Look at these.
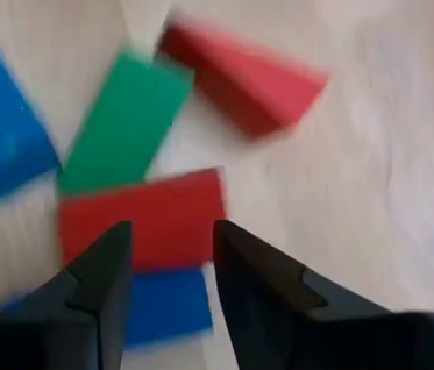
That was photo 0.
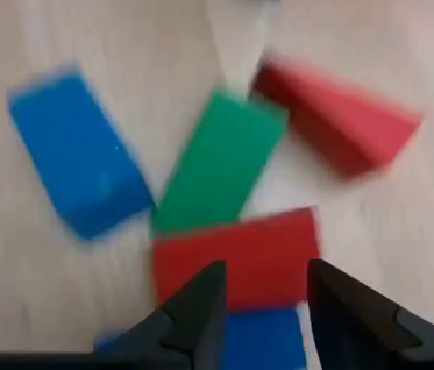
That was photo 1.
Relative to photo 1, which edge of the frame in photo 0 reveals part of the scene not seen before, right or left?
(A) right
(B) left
A
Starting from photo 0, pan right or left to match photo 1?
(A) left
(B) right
A
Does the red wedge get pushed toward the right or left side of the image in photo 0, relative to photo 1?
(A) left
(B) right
A
